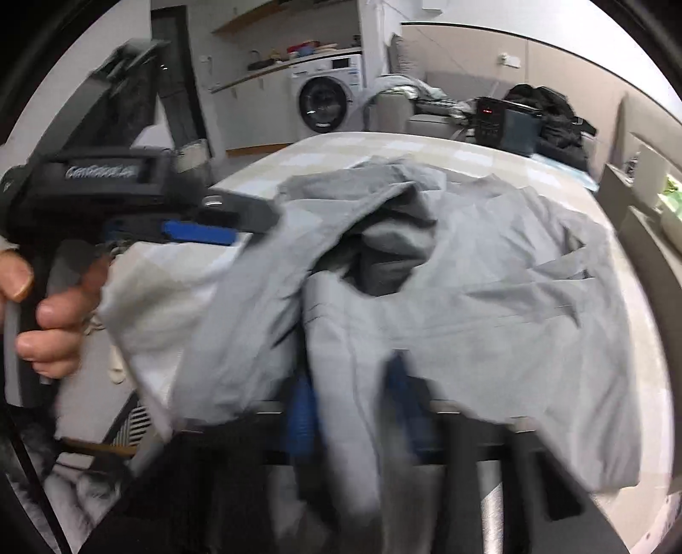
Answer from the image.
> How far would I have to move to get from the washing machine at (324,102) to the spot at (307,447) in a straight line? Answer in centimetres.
They're about 217.5 centimetres apart.
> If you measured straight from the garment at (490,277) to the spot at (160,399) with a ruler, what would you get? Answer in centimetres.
I get 25.0 centimetres.
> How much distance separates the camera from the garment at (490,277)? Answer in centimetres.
Its depth is about 16.4 centimetres.
